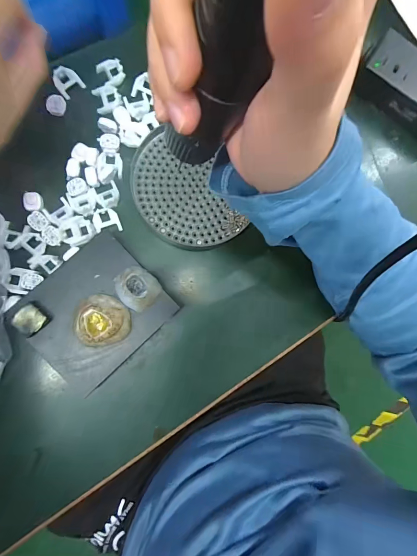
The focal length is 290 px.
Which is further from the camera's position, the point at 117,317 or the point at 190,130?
the point at 117,317

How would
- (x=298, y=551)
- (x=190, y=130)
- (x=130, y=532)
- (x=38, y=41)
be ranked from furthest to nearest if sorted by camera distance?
(x=130, y=532) → (x=298, y=551) → (x=38, y=41) → (x=190, y=130)

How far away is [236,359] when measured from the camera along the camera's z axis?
0.322 m

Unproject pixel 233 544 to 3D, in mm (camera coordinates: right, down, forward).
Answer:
(23, 239, 264)

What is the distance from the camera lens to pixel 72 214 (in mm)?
257

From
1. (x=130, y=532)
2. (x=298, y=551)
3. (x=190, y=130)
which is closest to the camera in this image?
(x=190, y=130)

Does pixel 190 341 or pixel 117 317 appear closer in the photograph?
pixel 117 317

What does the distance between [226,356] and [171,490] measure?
0.172 metres

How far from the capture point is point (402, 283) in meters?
0.217

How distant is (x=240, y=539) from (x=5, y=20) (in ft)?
1.381

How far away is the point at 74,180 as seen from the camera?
256 mm

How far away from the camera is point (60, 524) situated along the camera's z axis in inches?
13.98

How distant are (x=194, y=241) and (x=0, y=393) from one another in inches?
8.27

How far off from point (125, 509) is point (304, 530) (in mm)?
258

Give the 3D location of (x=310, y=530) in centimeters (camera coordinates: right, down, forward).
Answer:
(8.3, 20.6, 24.0)

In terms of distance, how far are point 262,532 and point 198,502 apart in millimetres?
71

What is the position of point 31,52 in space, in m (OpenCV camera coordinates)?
(-0.113, -0.143, 0.188)

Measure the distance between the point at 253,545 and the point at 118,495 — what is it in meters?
0.211

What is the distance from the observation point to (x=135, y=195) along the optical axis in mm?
260

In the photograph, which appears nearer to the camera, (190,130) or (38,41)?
(190,130)

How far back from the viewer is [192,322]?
28.6 cm

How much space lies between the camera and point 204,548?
0.882 feet

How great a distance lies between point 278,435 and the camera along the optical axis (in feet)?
1.141
